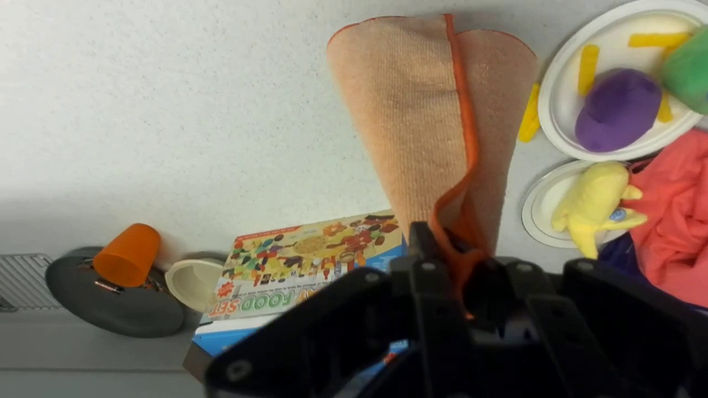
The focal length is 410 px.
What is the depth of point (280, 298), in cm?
52.8
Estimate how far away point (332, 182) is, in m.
0.572
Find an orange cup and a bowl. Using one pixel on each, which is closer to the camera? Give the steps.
Orange cup: pixel (129, 255), depth ≈ 60.6 cm
Bowl: pixel (194, 282), depth ≈ 72.5 cm
Compare the depths: 60.6 < 72.5
Closer to the camera: orange cup
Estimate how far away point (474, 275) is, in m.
0.126
